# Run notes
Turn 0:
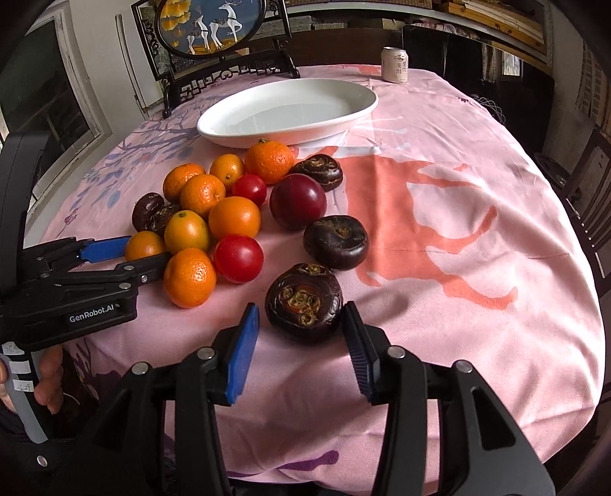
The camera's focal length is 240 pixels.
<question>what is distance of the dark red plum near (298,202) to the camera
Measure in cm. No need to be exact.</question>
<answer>15 centimeters.</answer>
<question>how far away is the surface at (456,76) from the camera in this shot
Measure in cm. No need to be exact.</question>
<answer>170 centimeters.</answer>
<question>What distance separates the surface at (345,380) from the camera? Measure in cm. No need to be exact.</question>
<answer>10 centimeters.</answer>
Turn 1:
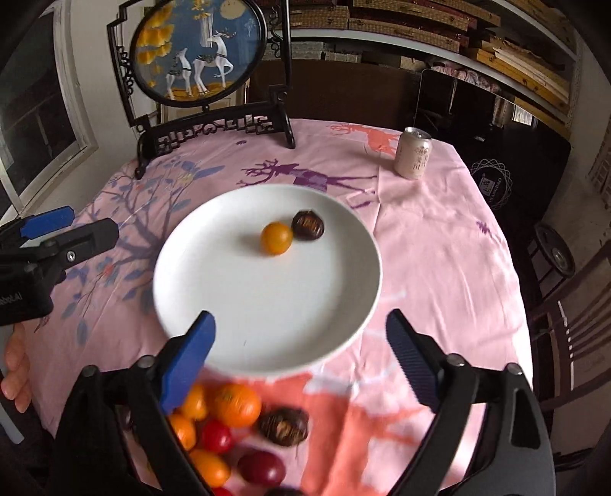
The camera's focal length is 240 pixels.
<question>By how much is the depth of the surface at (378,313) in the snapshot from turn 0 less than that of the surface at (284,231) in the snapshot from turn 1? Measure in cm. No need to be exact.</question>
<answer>15 centimeters.</answer>
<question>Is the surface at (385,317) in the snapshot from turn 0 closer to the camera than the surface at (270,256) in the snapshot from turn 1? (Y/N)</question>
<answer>Y.</answer>
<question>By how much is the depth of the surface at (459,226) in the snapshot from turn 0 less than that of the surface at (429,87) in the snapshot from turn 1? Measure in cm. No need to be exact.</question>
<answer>57 centimeters.</answer>
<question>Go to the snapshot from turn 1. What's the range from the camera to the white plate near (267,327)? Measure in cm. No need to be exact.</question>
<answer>23 centimeters.</answer>
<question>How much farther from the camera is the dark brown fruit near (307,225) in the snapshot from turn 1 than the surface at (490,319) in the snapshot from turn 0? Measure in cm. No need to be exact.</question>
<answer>18 centimeters.</answer>
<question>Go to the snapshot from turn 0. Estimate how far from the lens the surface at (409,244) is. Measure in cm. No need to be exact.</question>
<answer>15 centimeters.</answer>
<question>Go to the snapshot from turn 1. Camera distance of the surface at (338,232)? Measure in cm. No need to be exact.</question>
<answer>29 centimeters.</answer>
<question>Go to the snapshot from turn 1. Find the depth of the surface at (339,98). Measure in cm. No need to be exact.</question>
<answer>94 centimeters.</answer>
